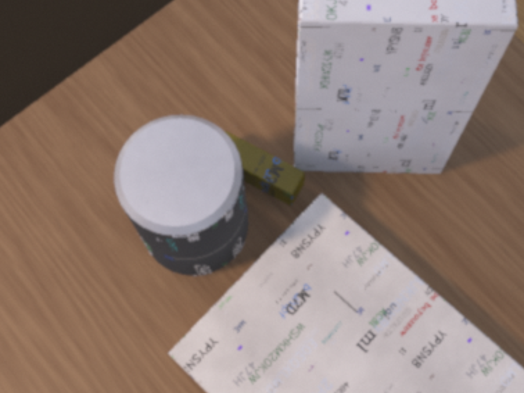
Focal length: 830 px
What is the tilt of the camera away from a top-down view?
18°
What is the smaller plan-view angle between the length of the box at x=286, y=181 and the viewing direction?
57°
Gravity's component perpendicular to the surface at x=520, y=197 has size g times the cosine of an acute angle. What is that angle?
0°
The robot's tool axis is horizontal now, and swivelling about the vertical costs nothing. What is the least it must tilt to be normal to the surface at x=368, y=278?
90°
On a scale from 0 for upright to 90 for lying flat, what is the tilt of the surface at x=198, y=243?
0°
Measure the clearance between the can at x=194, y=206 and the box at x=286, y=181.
0.7 centimetres
